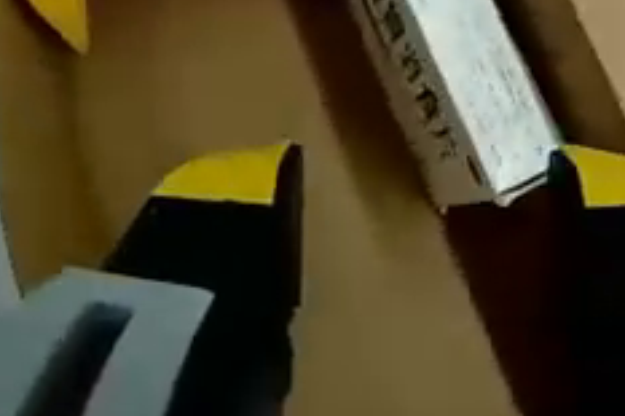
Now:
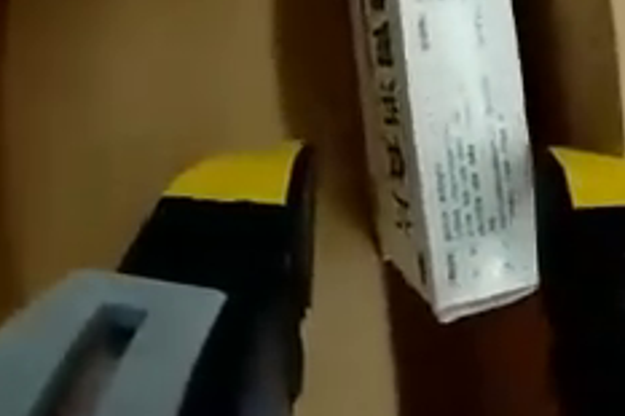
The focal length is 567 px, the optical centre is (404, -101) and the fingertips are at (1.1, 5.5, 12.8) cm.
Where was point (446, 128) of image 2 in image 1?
[458, 55]
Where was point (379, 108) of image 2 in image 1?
[401, 73]
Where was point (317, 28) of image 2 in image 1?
[339, 43]
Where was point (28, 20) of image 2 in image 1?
[103, 84]
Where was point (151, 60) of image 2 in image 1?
[213, 93]
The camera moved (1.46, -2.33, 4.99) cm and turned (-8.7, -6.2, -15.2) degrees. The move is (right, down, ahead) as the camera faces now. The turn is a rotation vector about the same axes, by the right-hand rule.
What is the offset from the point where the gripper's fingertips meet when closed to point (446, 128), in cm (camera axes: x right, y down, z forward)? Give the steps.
Match in image 1: (458, 55)
Lens distortion: large, but it mostly cancels out here
Without the rotation = (458, 55) rotated by (8.7, 6.2, 15.2) degrees = (486, -16)
Disparity in y = -16 - 128 = -144 px
Pixels from centre = -16 - (-101) = 85 px
Depth = (focal length * move down - pixels from centre * move ahead) / disparity = (567 * (-2.33) - 85 * 4.99) / (-144) = (-1321.11 - 424.15) / (-144) = -1745.26 / (-144) = 12.1 cm
Right of the camera: about 0.9 cm
Down from the camera: about 5.2 cm
From the fingertips = (right, down, depth) - fingertips = (0.9, 5.2, 12.1) - (1.1, 5.5, 12.8) = (-0.2, -0.3, -0.7) cm
Is that point where the fingertips would close? yes
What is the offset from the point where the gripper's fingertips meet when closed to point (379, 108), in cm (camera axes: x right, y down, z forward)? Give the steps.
Match in image 1: (401, 73)
Lens distortion: small
Without the rotation = (401, 73) rotated by (8.7, 6.2, 15.2) degrees = (428, -15)
Disparity in y = -15 - 108 = -123 px
Pixels from centre = -15 - (-101) = 86 px
Depth = (focal length * move down - pixels from centre * move ahead) / disparity = (567 * (-2.33) - 86 * 4.99) / (-123) = (-1321.11 - 429.14) / (-123) = -1750.25 / (-123) = 14.2 cm
Right of the camera: about -0.7 cm
Down from the camera: about 5.5 cm
From the fingertips = (right, down, depth) - fingertips = (-0.7, 5.5, 14.2) - (1.1, 5.5, 12.8) = (-1.8, 0.0, 1.4) cm
Is that point where the fingertips would close? maybe
